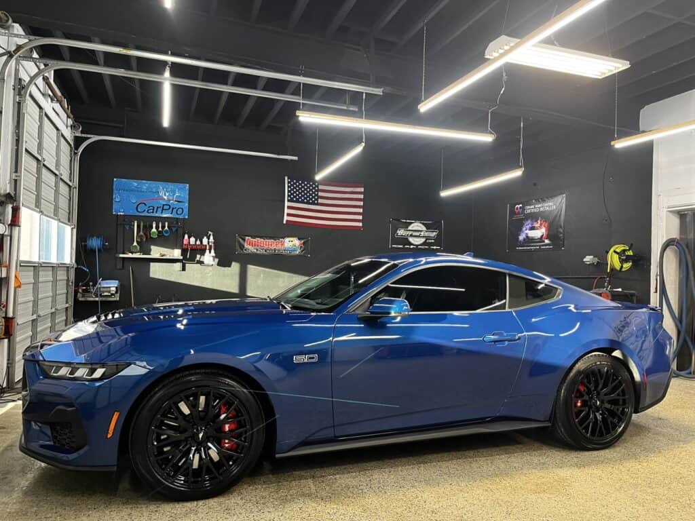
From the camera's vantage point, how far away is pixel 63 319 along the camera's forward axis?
6410 millimetres

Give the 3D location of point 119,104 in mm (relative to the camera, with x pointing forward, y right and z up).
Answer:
(7926, -4032, 2750)

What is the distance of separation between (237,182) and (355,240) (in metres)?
2.74

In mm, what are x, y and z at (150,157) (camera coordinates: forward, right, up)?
(8305, -3648, 1915)

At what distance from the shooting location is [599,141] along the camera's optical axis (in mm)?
7508

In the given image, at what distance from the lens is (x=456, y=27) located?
501 centimetres

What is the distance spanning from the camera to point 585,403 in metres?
2.80

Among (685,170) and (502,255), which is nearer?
(685,170)

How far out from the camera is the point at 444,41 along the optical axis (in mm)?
5336

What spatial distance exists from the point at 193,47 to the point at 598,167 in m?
6.52

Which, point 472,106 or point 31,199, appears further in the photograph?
point 472,106

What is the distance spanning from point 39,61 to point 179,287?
4877 millimetres

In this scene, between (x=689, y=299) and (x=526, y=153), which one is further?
(x=526, y=153)

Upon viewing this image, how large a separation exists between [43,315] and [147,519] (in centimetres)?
424

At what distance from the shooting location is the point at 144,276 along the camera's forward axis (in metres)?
8.13

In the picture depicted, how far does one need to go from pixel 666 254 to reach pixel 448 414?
17.7 ft

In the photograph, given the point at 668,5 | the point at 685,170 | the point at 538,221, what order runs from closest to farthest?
the point at 668,5 → the point at 685,170 → the point at 538,221

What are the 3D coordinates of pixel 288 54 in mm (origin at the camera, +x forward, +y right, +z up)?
(5125, -670, 2352)

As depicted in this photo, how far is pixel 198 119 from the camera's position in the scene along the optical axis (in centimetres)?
858

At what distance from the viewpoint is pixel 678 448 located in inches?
115

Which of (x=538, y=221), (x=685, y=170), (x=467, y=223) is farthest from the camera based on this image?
(x=467, y=223)

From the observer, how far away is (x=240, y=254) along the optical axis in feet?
29.0

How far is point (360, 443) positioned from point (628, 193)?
6576 mm
